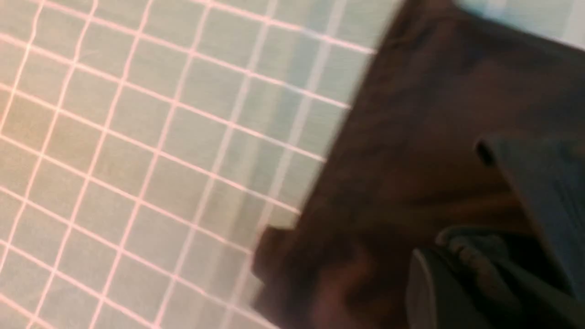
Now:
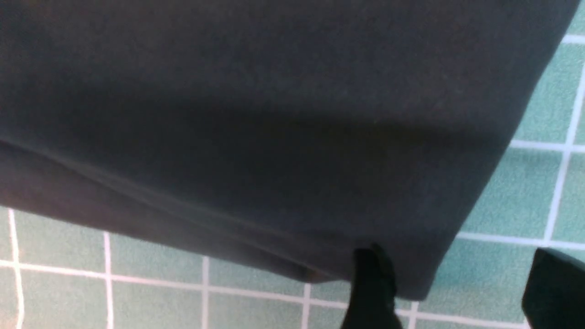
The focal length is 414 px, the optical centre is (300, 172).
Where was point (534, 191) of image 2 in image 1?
out of view
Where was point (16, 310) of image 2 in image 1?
out of view
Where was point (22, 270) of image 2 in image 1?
out of view
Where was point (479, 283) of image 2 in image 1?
out of view
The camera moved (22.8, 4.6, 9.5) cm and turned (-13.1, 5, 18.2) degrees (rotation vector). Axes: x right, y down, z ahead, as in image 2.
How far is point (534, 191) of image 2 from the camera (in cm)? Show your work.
Match in image 1: out of view, so can't triangulate
Estimated depth ~ 16.5 cm
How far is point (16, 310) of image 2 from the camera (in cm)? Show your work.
Match in image 1: out of view, so can't triangulate
Estimated depth ~ 21.0 cm
